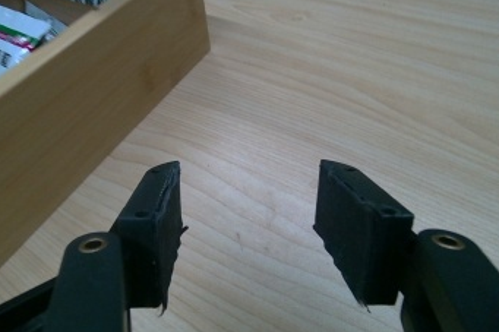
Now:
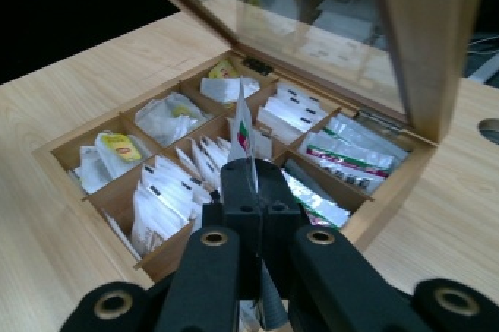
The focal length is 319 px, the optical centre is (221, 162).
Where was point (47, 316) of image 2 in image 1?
out of view
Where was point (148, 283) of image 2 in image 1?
out of view
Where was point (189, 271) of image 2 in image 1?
on the gripper
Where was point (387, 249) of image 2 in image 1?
[184, 94]
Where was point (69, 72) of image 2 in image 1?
out of view
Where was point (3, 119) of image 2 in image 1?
out of view
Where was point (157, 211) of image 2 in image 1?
out of view
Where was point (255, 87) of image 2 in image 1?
out of view
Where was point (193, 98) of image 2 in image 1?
out of view
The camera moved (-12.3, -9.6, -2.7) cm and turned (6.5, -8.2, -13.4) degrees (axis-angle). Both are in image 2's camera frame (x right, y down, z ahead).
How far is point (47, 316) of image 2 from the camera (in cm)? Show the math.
Same point in image 1: out of view, so can't triangulate
Estimated depth ≈ 24.1 cm
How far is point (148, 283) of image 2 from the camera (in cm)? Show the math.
Same point in image 1: out of view, so can't triangulate
Estimated depth ≈ 17.9 cm
